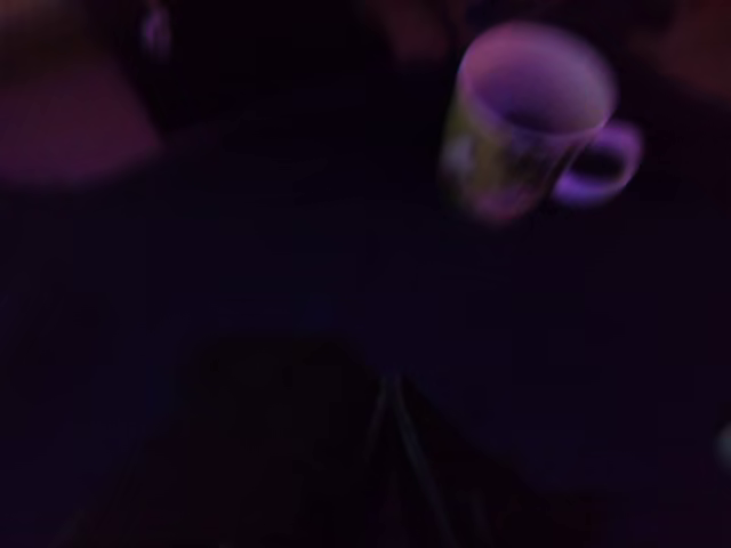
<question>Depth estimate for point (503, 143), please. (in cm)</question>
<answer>about 25.9 centimeters</answer>
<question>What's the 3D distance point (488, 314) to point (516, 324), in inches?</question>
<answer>about 0.7 inches</answer>
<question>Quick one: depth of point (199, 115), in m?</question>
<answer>about 0.345 meters</answer>
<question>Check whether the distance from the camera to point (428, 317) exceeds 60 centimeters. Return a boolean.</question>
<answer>false</answer>
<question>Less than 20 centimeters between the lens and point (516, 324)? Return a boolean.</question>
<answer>false</answer>
